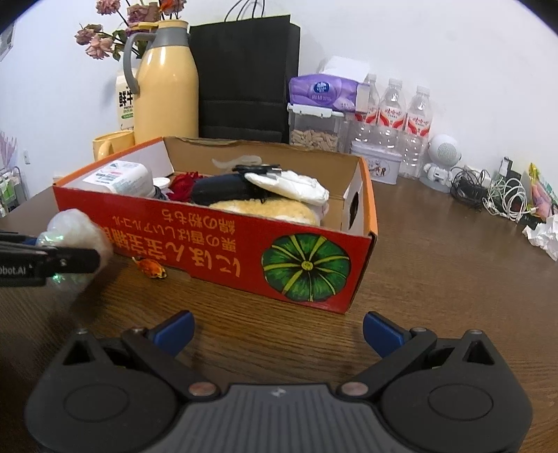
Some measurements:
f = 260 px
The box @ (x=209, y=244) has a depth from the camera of 17.9cm.
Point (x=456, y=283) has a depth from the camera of 22.8cm.
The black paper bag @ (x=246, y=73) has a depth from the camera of 44.4cm.
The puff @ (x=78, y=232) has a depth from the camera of 15.4cm.
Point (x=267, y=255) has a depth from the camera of 17.2cm.
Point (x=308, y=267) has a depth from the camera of 16.9cm.
